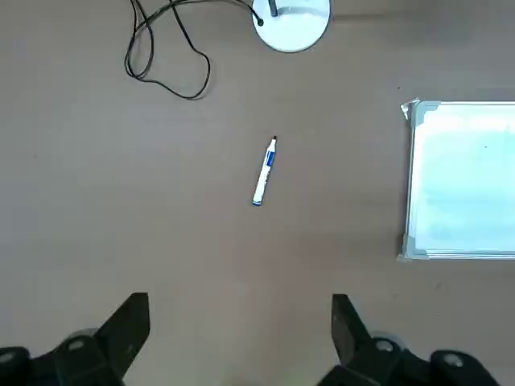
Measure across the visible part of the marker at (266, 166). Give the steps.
Actual size ≈ 13.6 cm
Endpoints: (256, 205), (275, 136)
Apparent size = √((275 - 256)² + (205 - 136)²) = 72 px
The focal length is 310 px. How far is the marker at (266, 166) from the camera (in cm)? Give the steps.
Depth = focal length · actual size / apparent size = 310 · 13.6 / 72 = 58.6 cm
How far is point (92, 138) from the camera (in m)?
0.609
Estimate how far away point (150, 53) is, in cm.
58.6
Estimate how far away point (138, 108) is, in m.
0.599
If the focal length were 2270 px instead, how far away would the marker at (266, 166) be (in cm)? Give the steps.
Depth = focal length · actual size / apparent size = 2270 · 13.6 / 72 = 428.8 cm
